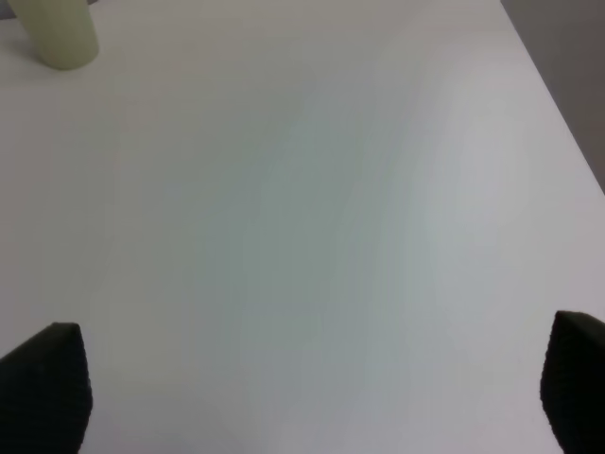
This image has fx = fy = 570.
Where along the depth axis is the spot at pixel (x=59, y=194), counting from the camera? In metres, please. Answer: Depth: 0.417 metres.
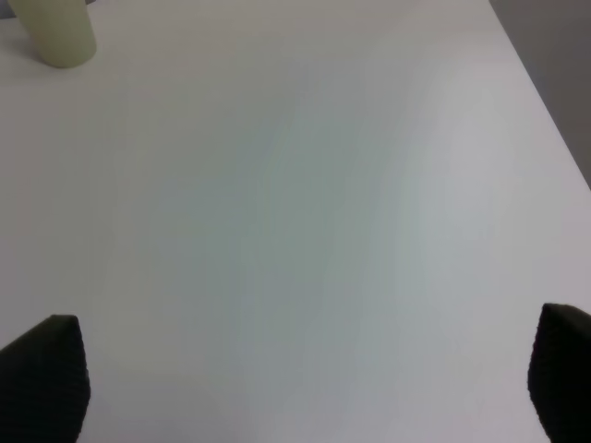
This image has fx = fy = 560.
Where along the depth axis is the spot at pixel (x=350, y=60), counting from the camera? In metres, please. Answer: Depth: 0.532 metres.
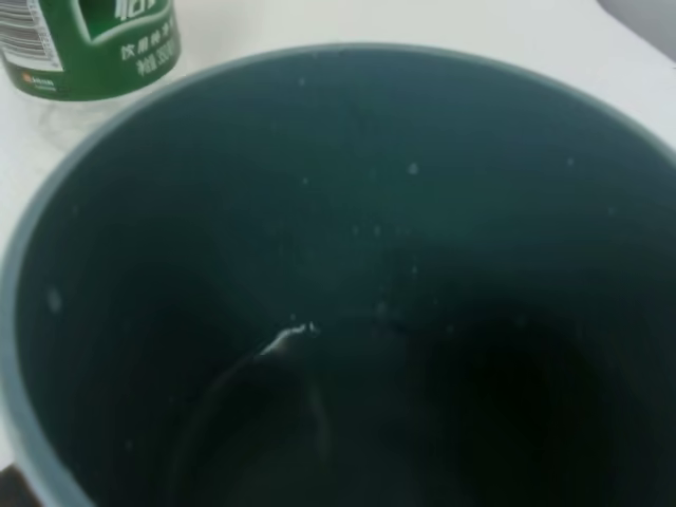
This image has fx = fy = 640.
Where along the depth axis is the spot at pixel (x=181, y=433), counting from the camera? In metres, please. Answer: Depth: 0.139 metres.
